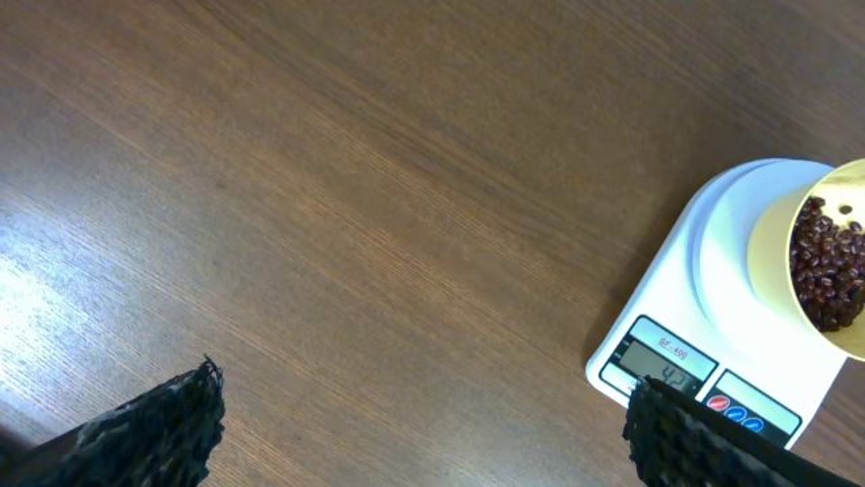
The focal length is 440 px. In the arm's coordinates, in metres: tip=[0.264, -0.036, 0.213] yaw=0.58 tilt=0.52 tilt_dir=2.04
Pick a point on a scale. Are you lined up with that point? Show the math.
Scale: at (698, 337)
Going straight down, the gripper lands at: (411, 309)
Offset right in the image ≈ 0.201 m
Offset up in the image ≈ -0.016 m
Image right, in the arm's axes = (cos(yaw), sin(yaw)) = (cos(0.58), sin(0.58)) = (0.836, 0.548)
Image up, in the arm's axes = (-sin(yaw), cos(yaw)) = (-0.548, 0.836)
Move = offset right × image right + offset up × image up = 0.201 × (0.836, 0.548) + (-0.016) × (-0.548, 0.836) = (0.177, 0.097) m
New position = tip + move = (0.264, -0.036) + (0.177, 0.097) = (0.441, 0.061) m
Length of the move = √(0.177² + 0.097²) = 0.202 m
Lined up (within 0.02 m)? 0.202 ≥ 0.02, so no
